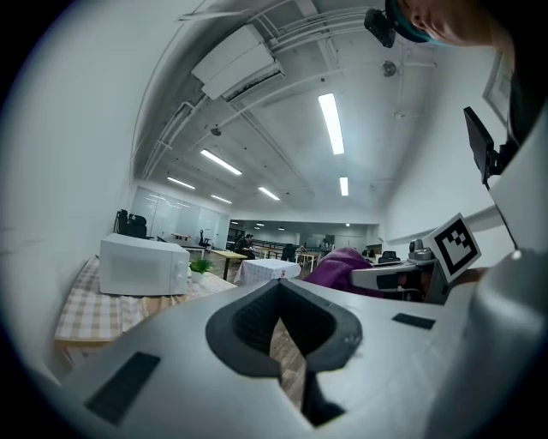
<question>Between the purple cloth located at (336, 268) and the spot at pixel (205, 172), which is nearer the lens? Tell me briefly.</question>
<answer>It's the purple cloth located at (336, 268).</answer>
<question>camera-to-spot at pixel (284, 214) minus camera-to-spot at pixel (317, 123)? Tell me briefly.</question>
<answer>It's 11.5 feet farther away.</answer>
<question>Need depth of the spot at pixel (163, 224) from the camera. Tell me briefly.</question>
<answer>It's roughly 14.6 feet from the lens.</answer>
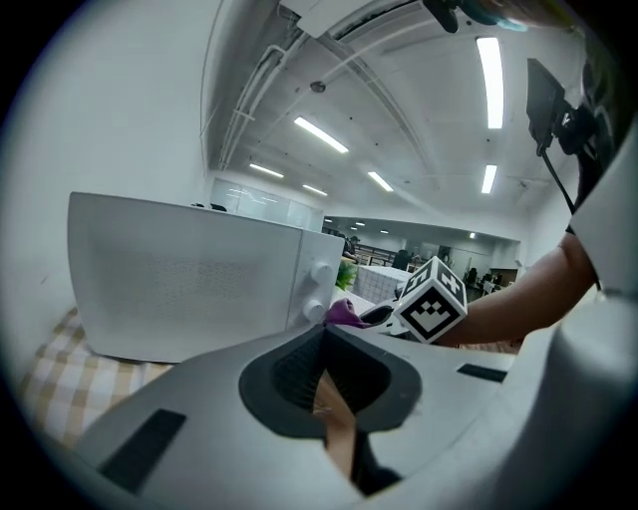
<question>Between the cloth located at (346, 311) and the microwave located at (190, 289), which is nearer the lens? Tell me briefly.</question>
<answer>It's the microwave.</answer>
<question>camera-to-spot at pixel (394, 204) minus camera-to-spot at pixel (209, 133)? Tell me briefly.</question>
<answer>It's 9.2 feet farther away.</answer>
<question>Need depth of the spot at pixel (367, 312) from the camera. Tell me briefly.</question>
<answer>It's roughly 0.9 feet from the lens.</answer>
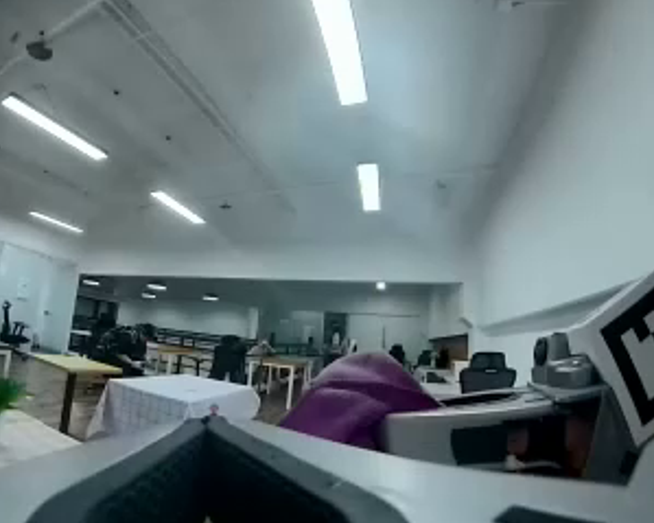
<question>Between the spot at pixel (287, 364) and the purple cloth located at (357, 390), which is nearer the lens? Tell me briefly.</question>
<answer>It's the purple cloth located at (357, 390).</answer>
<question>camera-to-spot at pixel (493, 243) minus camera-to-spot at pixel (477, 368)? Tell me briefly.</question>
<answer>It's 4.9 feet farther away.</answer>
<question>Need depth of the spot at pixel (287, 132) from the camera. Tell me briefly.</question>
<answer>It's roughly 11.8 feet from the lens.</answer>
